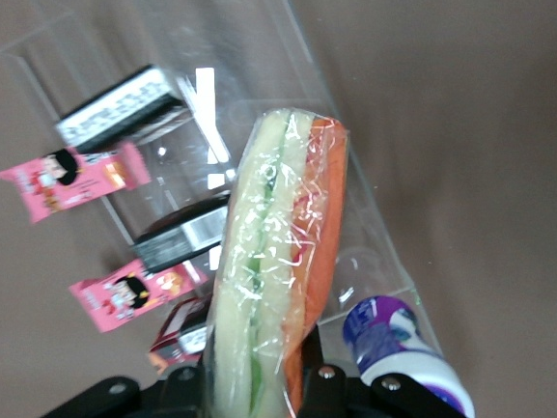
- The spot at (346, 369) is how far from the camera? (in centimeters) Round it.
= 15
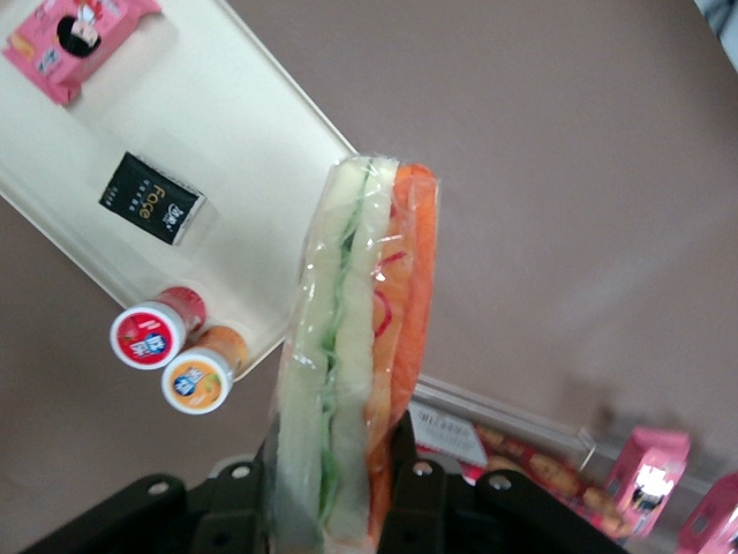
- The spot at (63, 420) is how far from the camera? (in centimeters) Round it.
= 46
